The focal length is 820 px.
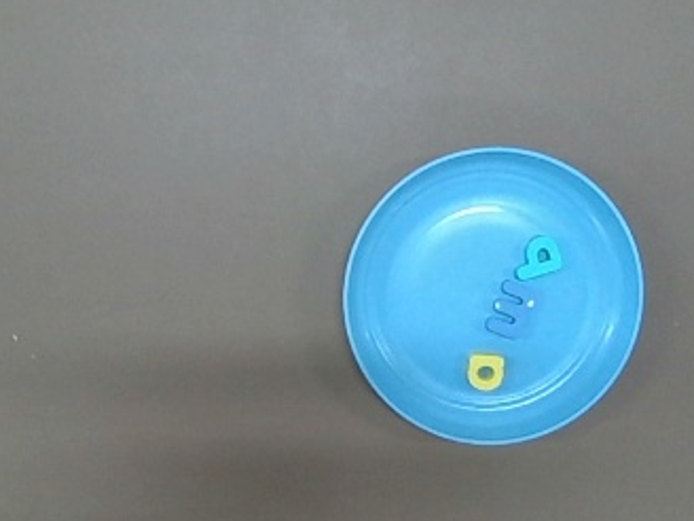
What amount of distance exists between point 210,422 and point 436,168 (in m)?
0.234

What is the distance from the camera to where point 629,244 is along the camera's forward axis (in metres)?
0.536

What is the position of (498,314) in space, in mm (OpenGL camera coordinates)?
(102, -37, -560)

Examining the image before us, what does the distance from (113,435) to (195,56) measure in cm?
26.8

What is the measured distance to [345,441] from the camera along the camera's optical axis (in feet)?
1.881

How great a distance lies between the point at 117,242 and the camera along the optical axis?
21.93 inches

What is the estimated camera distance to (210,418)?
0.570 meters

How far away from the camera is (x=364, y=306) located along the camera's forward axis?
1.791 feet

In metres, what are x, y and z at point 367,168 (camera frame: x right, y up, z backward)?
(0.013, 0.062, -0.556)

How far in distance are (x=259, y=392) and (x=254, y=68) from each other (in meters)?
0.221

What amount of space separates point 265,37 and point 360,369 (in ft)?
0.768

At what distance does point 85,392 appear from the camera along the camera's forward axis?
22.31 inches

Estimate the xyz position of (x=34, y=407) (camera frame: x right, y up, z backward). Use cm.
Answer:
(-21.9, -10.3, -56.7)

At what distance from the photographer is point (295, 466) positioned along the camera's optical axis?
1.885ft

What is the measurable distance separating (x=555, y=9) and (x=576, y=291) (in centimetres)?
18.8

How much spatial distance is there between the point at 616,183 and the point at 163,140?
30.8 centimetres

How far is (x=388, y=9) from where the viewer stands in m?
0.546

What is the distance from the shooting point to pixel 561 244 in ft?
1.818
